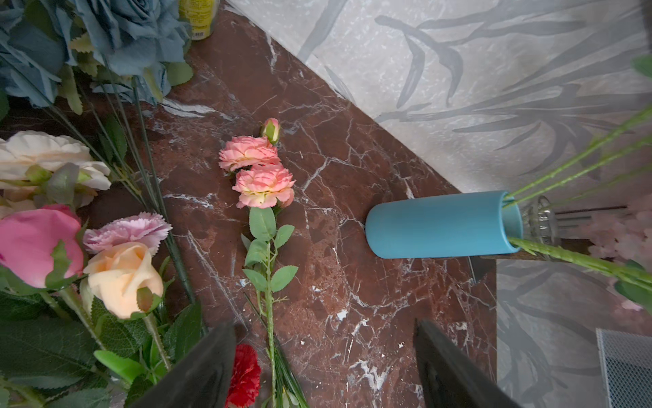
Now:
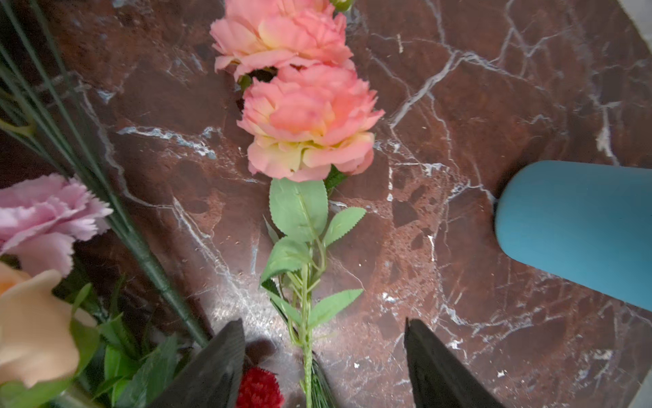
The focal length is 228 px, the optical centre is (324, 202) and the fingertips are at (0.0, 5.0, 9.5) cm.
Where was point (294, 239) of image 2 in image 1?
[260, 240]
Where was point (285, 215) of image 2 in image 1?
[255, 227]
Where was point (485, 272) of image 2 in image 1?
[370, 270]
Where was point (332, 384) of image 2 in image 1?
[287, 360]
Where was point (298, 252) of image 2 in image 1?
[262, 248]
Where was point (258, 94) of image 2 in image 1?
[244, 174]
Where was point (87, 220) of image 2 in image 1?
[164, 231]
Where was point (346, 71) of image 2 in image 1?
[279, 166]
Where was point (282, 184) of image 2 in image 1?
[255, 210]
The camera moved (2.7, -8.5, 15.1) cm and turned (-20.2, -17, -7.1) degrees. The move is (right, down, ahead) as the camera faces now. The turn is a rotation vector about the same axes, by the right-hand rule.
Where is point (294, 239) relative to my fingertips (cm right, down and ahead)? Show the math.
Same point in image 1: (260, 240)
Lens distortion: small
With the camera's turn undone = (260, 240) rotated by (20.2, 17, 7.1) degrees = (330, 155)
Shift in y = 155 - 239 = -84 px
Pixels from centre = 155 - 202 = -47 px
Depth = (focal length * move down - pixels from centre * move ahead) / shift = (228 * (-8.5) - (-47) * 15.1) / (-84) = (-1938 - (-709.7)) / (-84) = -1228.3 / (-84) = 14.6 cm
Right of the camera ≈ -1.9 cm
Down from the camera ≈ 2.2 cm
From the fingertips = (right, down, depth) - fingertips = (-1.9, 2.2, 14.6) - (0.0, 5.0, 9.5) = (-1.9, -2.8, 5.1) cm
If I closed now, would that point be between the fingertips? no
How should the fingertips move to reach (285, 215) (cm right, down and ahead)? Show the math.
Same point in image 1: (255, 227)
Lens distortion: small
With the camera's turn undone = (255, 227) rotated by (20.2, 17, 7.1) degrees = (327, 141)
Shift in y = 141 - 215 = -74 px
Pixels from centre = 141 - 202 = -61 px
Depth = (focal length * move down - pixels from centre * move ahead) / shift = (228 * (-8.5) - (-61) * 15.1) / (-74) = (-1938 - (-921.1)) / (-74) = -1016.9 / (-74) = 13.7 cm
Right of the camera = (x - centre x) * depth / focal length = (285 - 324) * 13.7 / 228 = -2.3 cm
Down from the camera = (y - centre y) * depth / focal length = (215 - 202) * 13.7 / 228 = 0.8 cm
From the fingertips = (right, down, depth) - fingertips = (-2.3, 0.8, 13.7) - (0.0, 5.0, 9.5) = (-2.3, -4.2, 4.2) cm
If I closed now, would that point be between the fingertips? no
